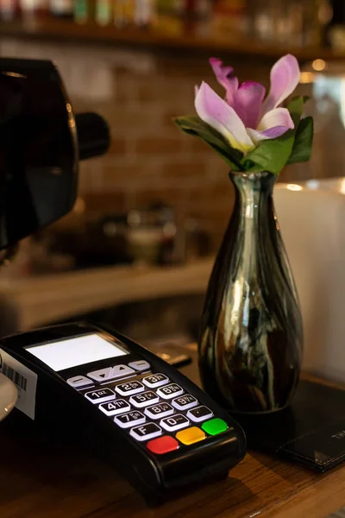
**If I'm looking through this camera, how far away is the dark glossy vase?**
Approximately 0.82 m.

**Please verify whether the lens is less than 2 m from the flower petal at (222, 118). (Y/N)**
Y.

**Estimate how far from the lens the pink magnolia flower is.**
Approximately 0.82 m.

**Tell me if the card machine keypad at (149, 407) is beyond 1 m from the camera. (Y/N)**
N.

